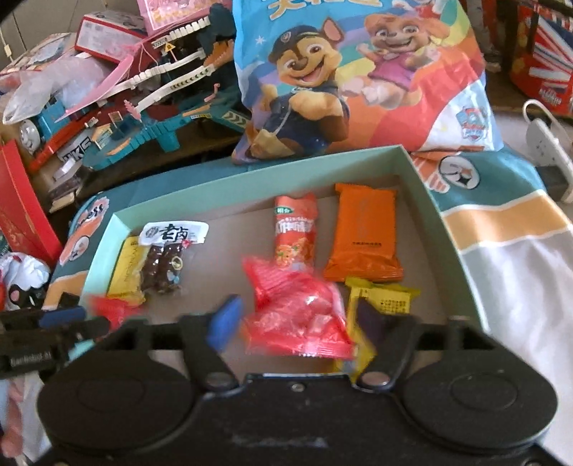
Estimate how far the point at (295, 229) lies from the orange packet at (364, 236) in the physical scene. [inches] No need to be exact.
3
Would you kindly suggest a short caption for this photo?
Gripper over a box of colourful packets
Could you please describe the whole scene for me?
A pale green open box holding several colourful snack-like packets sits on a patterned cloth, with a black gripper in the foreground and a blurry red packet in front of it. Behind the box is a bright bag printed with cartoon dogs. The area to the left is cluttered with toys, boxes and plastic bags.
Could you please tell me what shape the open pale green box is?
The box is roughly rectangular, with low, straight sides.
